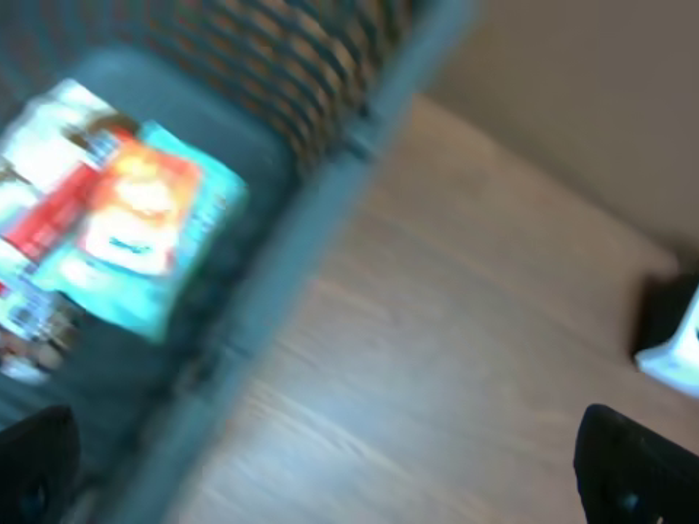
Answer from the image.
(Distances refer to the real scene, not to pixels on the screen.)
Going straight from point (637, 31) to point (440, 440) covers 15.8 inches.
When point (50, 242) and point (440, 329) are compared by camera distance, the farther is point (440, 329).
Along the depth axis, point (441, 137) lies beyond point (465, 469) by 4.2 inches.
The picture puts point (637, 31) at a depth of 16.3 inches.
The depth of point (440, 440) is 17.8 inches.
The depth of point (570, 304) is 21.3 inches.
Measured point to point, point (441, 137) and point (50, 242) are 16.5 inches apart.
